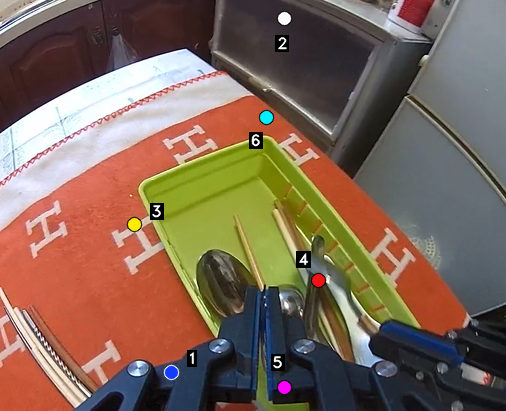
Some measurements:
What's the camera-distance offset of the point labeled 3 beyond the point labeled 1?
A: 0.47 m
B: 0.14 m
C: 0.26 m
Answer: B
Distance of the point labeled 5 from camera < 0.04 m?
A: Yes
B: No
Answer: B
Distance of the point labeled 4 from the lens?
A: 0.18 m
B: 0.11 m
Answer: A
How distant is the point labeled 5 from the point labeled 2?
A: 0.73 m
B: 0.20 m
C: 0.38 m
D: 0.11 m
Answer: A
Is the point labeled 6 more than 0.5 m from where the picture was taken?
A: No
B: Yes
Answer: A
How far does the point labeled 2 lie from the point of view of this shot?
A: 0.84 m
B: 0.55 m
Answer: B
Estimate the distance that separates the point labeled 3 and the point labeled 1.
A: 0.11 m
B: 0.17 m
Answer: B
